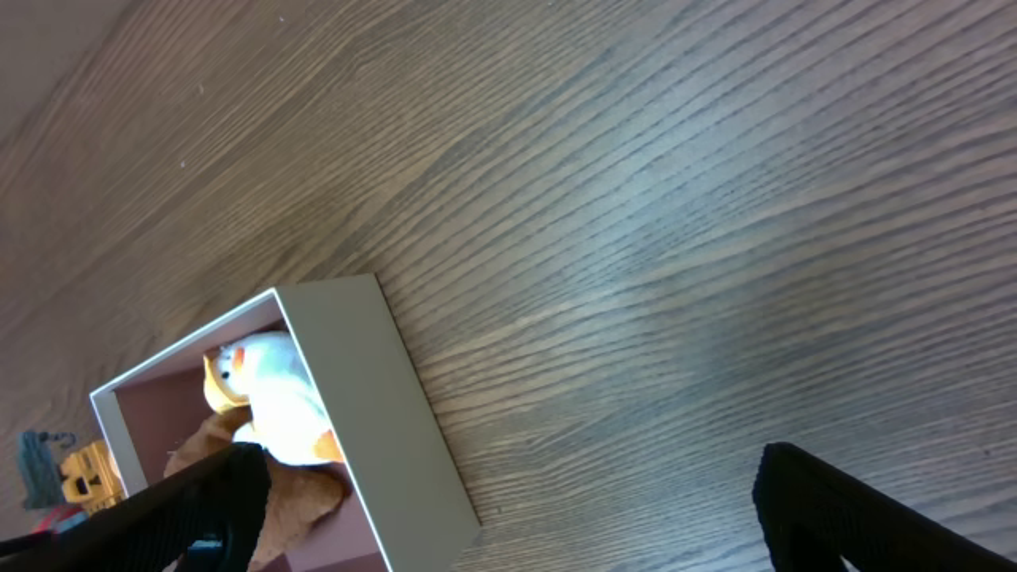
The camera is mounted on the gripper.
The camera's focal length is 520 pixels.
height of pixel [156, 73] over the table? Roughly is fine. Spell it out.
Zero inches
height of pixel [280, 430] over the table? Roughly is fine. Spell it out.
Three inches
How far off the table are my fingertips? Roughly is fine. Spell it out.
Nine inches
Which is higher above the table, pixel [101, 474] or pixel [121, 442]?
Pixel [121, 442]
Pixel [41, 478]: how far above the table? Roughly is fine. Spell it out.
Three inches
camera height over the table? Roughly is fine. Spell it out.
Twelve inches
